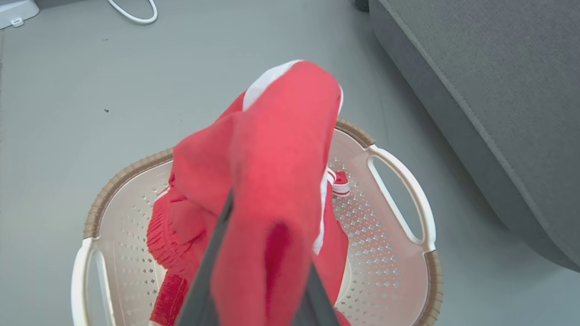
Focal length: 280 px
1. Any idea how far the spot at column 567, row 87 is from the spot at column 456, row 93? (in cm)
12.3 centimeters
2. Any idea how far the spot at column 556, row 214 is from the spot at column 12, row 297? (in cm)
65.7 centimeters
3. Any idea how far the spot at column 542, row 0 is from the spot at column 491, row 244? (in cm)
34.7 centimeters
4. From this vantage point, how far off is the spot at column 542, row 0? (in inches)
11.0 inches
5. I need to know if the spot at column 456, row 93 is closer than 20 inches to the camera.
Yes
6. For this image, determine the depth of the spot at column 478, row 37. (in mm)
347 millimeters
